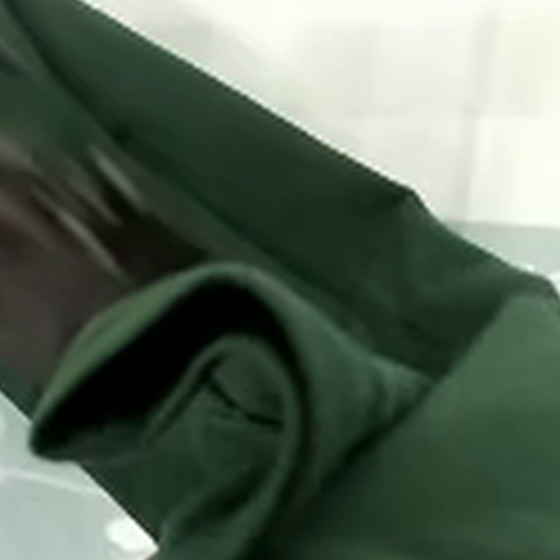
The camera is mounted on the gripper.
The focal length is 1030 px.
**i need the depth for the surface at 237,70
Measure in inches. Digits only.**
18.2

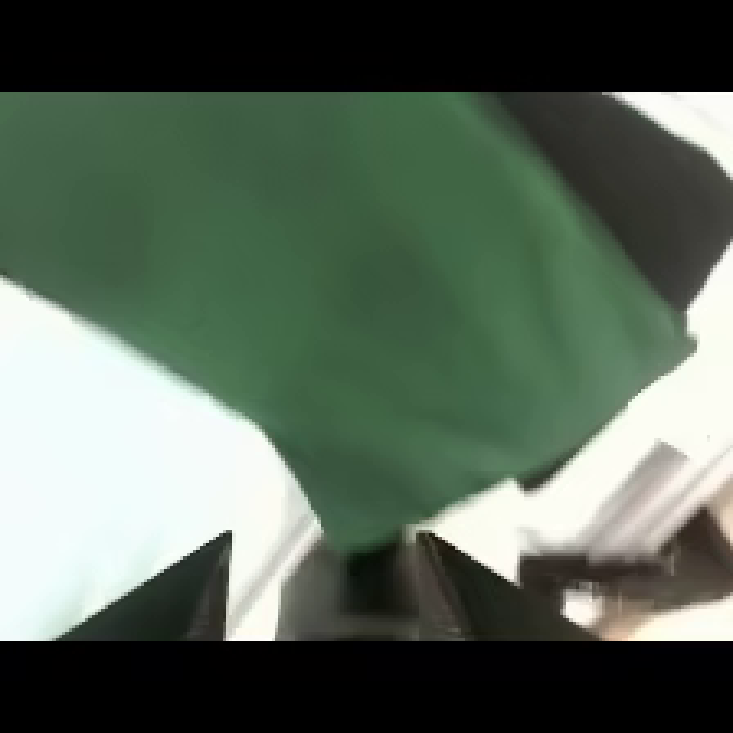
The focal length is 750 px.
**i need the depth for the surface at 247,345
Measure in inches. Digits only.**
14.0

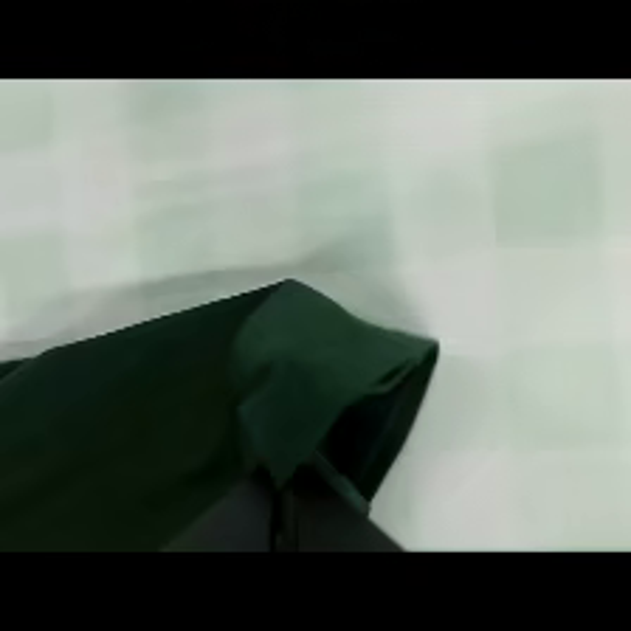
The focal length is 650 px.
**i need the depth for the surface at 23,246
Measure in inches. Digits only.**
13.1

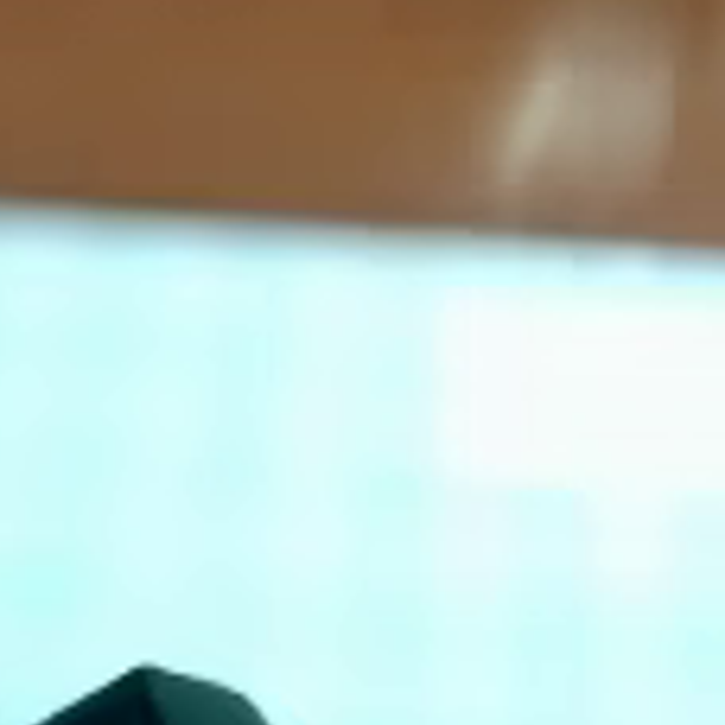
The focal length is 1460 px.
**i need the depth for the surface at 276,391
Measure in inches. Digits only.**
29.2

